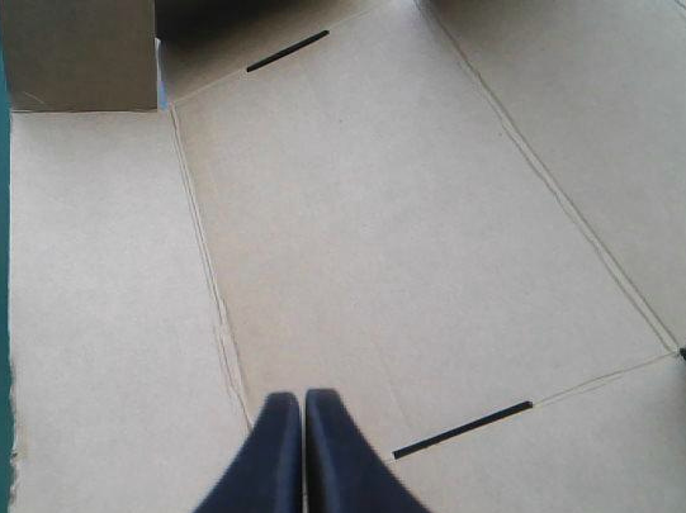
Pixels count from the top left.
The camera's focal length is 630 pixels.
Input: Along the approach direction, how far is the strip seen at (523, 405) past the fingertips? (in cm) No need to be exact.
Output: 13 centimetres
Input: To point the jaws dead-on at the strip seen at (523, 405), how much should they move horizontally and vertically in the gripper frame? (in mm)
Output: Right: 97 millimetres and down: 77 millimetres
